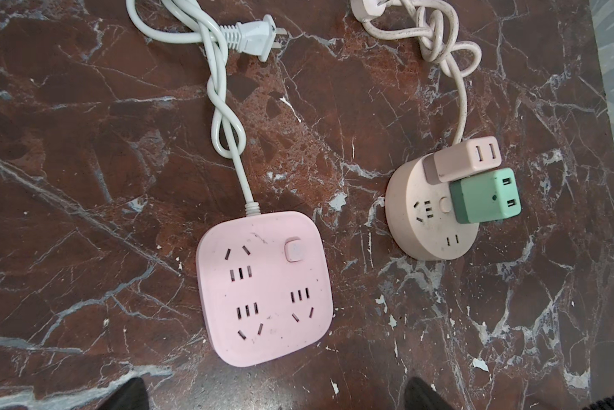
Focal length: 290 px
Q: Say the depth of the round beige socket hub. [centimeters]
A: 27.1
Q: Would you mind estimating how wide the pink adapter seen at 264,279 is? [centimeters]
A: 9.9
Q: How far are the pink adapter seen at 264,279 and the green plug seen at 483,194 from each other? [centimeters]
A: 21.0
